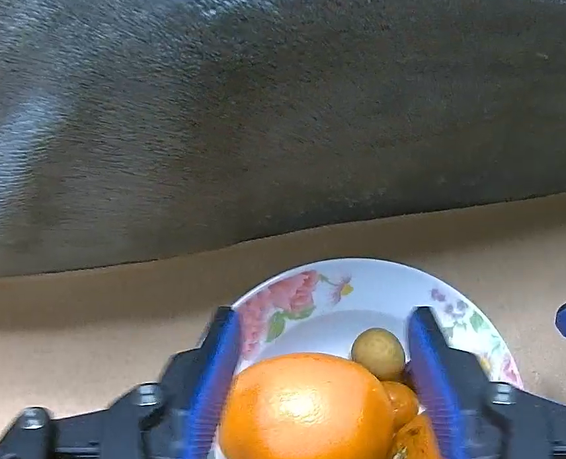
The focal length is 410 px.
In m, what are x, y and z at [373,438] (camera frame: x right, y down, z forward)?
(0.034, 0.084, 0.144)

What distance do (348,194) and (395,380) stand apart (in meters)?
0.098

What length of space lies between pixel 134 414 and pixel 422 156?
16.9cm

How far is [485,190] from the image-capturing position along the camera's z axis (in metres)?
0.240

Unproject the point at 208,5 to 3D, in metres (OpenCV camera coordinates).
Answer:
(-0.021, -0.059, 0.095)

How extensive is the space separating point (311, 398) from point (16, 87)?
14.7cm

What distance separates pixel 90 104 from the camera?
0.109 m

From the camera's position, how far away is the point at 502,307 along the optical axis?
23.4cm

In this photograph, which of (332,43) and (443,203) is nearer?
(332,43)

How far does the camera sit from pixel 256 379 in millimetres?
155

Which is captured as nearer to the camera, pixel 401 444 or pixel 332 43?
pixel 332 43

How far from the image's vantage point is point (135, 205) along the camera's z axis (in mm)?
153

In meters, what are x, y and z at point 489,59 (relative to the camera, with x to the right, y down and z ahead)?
(0.081, -0.068, 0.137)

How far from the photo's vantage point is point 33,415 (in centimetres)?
7.2

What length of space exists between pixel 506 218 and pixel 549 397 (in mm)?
131

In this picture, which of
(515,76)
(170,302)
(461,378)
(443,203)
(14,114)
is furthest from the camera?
(443,203)

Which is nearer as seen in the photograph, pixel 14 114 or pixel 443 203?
pixel 14 114

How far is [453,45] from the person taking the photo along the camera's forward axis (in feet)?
0.419

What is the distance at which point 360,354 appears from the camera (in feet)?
0.628

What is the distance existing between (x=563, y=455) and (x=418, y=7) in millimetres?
131

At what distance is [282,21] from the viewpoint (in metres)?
0.105

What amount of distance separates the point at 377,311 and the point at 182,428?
0.155 metres

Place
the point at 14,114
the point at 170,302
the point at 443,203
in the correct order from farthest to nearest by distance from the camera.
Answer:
the point at 443,203 → the point at 170,302 → the point at 14,114
